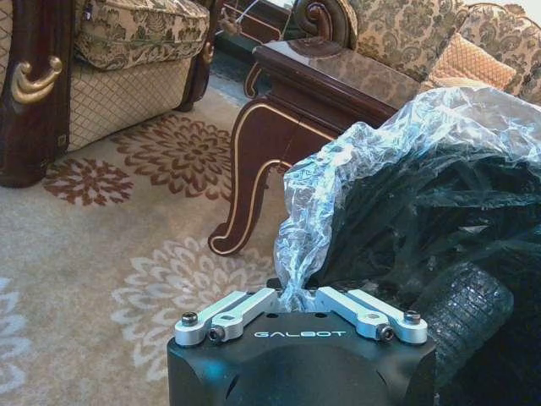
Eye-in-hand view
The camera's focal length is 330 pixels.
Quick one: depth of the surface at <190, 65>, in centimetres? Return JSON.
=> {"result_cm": 129.1}
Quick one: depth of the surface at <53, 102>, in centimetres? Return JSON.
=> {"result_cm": 73.1}
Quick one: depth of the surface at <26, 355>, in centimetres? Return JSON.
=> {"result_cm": 52.4}
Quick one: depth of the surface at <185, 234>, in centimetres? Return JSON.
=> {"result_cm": 87.5}
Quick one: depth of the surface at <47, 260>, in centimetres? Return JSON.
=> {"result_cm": 66.4}
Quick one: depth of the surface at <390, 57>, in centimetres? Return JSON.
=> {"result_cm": 207.1}
